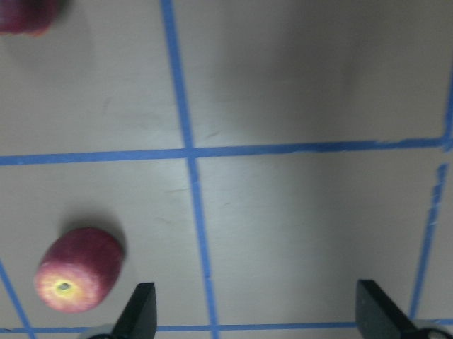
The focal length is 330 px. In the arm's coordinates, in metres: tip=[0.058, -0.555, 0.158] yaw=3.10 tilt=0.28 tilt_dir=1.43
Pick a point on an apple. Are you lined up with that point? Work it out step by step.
Apple: pixel (78, 272)
Going straight down, the gripper lands at: (246, 162)
Offset right in the image ≈ -0.157 m
Offset up in the image ≈ -0.088 m
Image right, in the arm's axes = (cos(yaw), sin(yaw)) = (cos(3.10), sin(3.10)) = (-0.999, 0.042)
Image up, in the arm's axes = (-sin(yaw), cos(yaw)) = (-0.042, -0.999)
Move = offset right * image right + offset up * image up = -0.157 * (-0.999, 0.042) + (-0.088) * (-0.042, -0.999) = (0.161, 0.081) m
Target = tip + move = (0.058, -0.555) + (0.161, 0.081) = (0.219, -0.474) m
Length of the move = sqrt(0.161^2 + 0.081^2) = 0.180 m
Lined up (within 0.02 m)? 0.180 >= 0.02, so no
